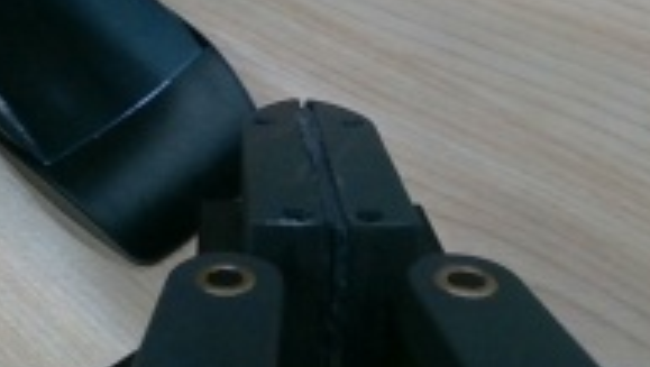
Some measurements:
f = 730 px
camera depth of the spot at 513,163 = 15.9 centimetres.
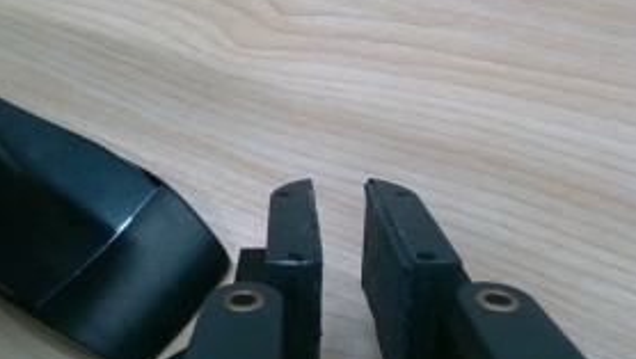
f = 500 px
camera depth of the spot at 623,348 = 11.1 centimetres.
